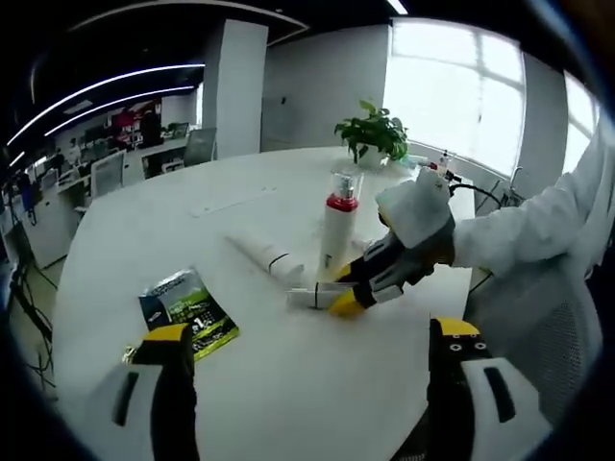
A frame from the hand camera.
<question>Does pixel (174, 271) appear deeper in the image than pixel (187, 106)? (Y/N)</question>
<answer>N</answer>
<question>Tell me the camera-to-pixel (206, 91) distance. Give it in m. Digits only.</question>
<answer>2.19</answer>
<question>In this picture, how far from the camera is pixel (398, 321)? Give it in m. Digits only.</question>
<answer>0.25</answer>
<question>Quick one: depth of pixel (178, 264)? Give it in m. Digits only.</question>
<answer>0.30</answer>
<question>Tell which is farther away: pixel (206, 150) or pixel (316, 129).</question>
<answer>pixel (316, 129)</answer>
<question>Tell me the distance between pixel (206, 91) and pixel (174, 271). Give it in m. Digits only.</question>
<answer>3.16</answer>
